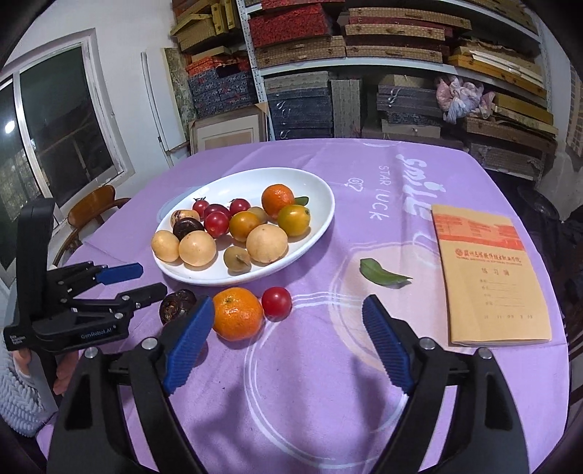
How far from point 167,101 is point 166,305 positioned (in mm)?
1650

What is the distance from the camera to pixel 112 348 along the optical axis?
0.184 meters

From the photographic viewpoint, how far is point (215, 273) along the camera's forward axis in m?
0.247

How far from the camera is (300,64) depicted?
98.1cm

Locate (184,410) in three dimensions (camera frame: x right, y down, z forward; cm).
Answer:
(-9.0, 14.7, 13.5)

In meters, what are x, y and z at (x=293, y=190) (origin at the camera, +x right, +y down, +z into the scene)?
(0.008, -0.078, 0.351)

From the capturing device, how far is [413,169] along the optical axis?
1.275ft

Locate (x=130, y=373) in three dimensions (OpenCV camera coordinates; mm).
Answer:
(-53, 45, 51)

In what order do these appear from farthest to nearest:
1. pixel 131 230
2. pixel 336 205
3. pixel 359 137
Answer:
pixel 359 137 > pixel 131 230 > pixel 336 205

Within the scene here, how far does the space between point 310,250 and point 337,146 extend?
393 millimetres

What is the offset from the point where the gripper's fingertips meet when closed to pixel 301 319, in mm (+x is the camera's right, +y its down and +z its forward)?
(11, 36, 67)

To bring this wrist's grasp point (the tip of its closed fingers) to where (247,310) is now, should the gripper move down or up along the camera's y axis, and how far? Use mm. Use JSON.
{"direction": "down", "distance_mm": 20}

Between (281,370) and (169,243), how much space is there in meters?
0.191

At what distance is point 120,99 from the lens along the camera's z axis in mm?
901

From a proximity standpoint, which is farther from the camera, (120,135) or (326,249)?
(120,135)

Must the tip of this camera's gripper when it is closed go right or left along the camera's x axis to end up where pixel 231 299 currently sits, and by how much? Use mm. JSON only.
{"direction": "left", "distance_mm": 48}

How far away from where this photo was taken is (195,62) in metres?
1.188

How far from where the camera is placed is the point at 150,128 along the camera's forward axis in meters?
1.187

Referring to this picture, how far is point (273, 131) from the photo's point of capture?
1.341 meters

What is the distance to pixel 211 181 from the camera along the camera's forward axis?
49.6 centimetres

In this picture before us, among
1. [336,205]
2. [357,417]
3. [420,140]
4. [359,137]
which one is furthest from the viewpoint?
[359,137]

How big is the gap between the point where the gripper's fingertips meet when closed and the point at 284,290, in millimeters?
73

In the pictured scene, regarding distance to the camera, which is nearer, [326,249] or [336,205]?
[326,249]

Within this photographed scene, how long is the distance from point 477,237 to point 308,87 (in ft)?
4.127

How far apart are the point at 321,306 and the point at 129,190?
1.495 m

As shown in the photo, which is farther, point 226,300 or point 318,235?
point 318,235

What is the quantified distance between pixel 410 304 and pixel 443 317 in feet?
0.122
